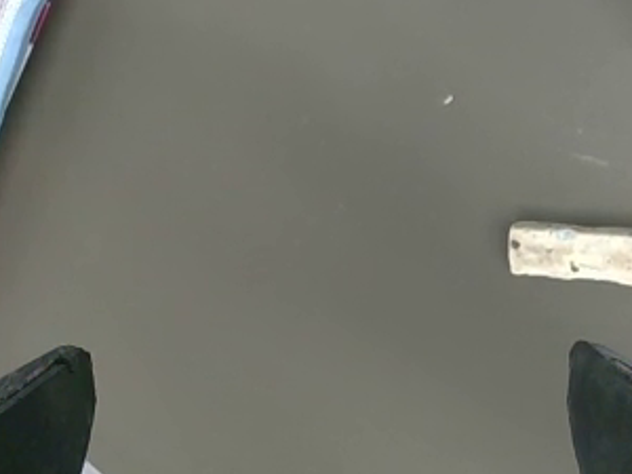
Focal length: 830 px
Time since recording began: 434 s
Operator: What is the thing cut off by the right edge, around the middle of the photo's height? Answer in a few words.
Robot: A pale, speckled bar-shaped object
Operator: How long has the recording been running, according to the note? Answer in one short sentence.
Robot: The recording has been running for 434 s.
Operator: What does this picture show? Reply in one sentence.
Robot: A mostly bare grey surface is seen from above, with a pale, speckled bar-shaped object at the right, part of a light blue item at the top left, and two dark gripper fingers in the lower corners.
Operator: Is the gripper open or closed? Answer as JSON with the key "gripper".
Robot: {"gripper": "open"}
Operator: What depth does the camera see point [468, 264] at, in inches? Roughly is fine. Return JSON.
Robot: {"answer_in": 14}
